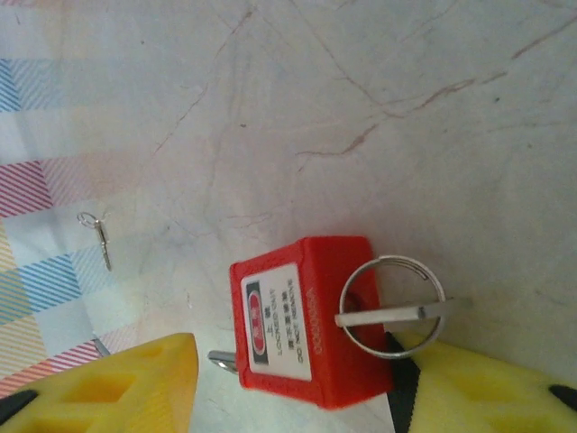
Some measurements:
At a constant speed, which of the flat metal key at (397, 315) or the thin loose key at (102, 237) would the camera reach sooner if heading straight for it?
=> the flat metal key
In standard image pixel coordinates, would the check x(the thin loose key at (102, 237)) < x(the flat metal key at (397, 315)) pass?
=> yes
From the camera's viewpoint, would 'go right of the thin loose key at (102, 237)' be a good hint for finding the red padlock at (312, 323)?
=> yes
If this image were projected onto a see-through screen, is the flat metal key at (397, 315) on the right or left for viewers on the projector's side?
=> right
